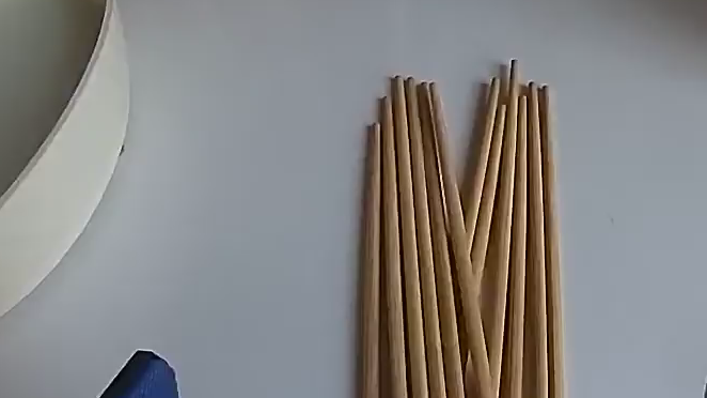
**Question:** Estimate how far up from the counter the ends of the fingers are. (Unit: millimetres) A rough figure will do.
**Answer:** 150 millimetres.

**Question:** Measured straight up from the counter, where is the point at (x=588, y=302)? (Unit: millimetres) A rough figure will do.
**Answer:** 0 millimetres.

